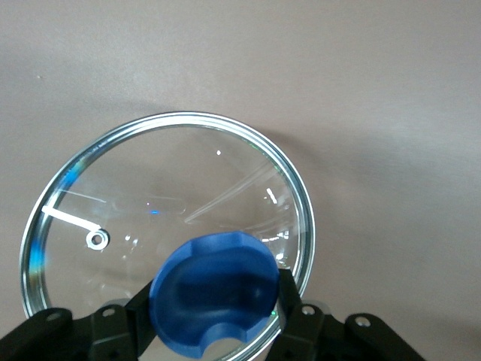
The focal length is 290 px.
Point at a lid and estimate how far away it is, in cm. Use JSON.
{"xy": [167, 180], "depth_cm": 26.6}
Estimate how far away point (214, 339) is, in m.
0.13
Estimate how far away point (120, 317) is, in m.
0.11
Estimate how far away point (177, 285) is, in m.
0.13
